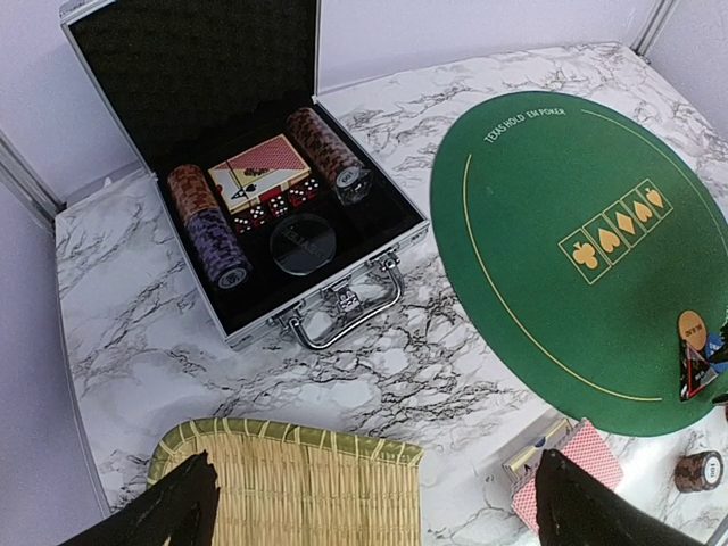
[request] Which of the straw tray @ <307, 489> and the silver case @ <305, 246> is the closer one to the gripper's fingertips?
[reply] straw tray
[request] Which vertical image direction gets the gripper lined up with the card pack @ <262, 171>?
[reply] up
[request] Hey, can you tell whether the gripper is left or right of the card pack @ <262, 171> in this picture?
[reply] right
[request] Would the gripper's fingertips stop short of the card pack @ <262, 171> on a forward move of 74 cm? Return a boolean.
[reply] false
